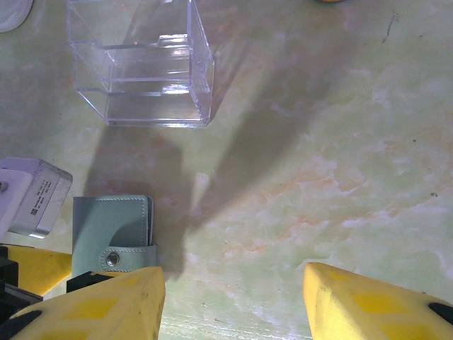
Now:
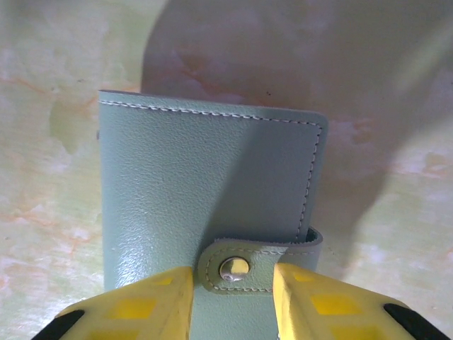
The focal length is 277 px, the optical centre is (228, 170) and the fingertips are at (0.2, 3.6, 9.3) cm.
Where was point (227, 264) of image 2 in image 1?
[109, 258]
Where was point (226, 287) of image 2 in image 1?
[110, 269]
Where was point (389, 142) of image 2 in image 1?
[185, 203]
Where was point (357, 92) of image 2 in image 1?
[168, 185]
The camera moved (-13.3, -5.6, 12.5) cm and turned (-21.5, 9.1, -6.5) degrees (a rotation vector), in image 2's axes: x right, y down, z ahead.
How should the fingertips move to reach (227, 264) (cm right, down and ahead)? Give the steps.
In image 1: (109, 258)
Lens distortion: small
With the camera's turn undone = (109, 258) rotated by (21.5, -9.1, 6.5) degrees = (54, 137)
Parallax in x = 54 − 227 = -173 px
Pixels from centre = 54 − 228 = -174 px
Depth = (focal length × move right − pixels from centre × move ahead) ÷ parallax = (277 × (-13.3) − (-174) × 12.5) ÷ (-173) = (-3684.1 − (-2175)) ÷ (-173) = -1509.1 ÷ (-173) = 8.7 cm
Right of the camera = (x − centre x) × depth ÷ focal length = (227 − 228) × 8.7 ÷ 277 = 0.0 cm
Down from the camera = (y − centre y) × depth ÷ focal length = (264 − 170) × 8.7 ÷ 277 = 3.0 cm
From the fingertips = (right, down, depth) − fingertips = (0.0, 3.0, 8.7) − (0.2, 3.6, 9.3) = (-0.2, -0.6, -0.6) cm
If I closed now, would that point be between the fingertips? yes
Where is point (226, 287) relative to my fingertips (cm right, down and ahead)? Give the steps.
In image 1: (110, 269)
Lens distortion: small
With the camera's turn undone = (110, 269) rotated by (21.5, -9.1, 6.5) degrees = (56, 148)
Parallax in x = 56 − 226 = -170 px
Pixels from centre = 56 − 228 = -172 px
Depth = (focal length × move right − pixels from centre × move ahead) ÷ parallax = (277 × (-13.3) − (-172) × 12.5) ÷ (-170) = (-3684.1 − (-2150)) ÷ (-170) = -1534.1 ÷ (-170) = 9.0 cm
Right of the camera = (x − centre x) × depth ÷ focal length = (226 − 228) × 9.0 ÷ 277 = -0.1 cm
Down from the camera = (y − centre y) × depth ÷ focal length = (287 − 170) × 9.0 ÷ 277 = 3.8 cm
From the fingertips = (right, down, depth) − fingertips = (-0.1, 3.8, 9.0) − (0.2, 3.6, 9.3) = (-0.3, 0.2, -0.3) cm
If I closed now, would that point be between the fingertips? yes
